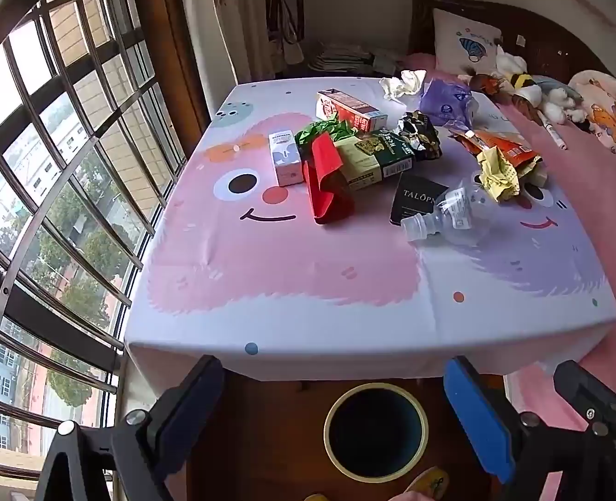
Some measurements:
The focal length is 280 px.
Q: For the log: distance between the point at (118, 131) and the point at (397, 117)? Report lengths in millimeters.
A: 678 mm.
Q: Need to know the nearer one: the point at (397, 117) or the point at (272, 50).
A: The point at (397, 117).
Q: Could you work out the distance between the point at (131, 192) and the point at (323, 229)? Report lengths in millimeters.
A: 667 mm.
Q: Camera-wise, the point at (118, 131) or the point at (323, 229), which is closer?
A: The point at (323, 229).
Q: Which is at less depth: the point at (305, 284) or the point at (131, 192)?
A: The point at (305, 284).
Q: Determine the distance from the point at (278, 442) to the point at (305, 284). Report lengths in millimeters.
A: 708 mm.
Q: distance camera the point at (278, 442)
Report lengths in millimeters.
A: 722 mm.
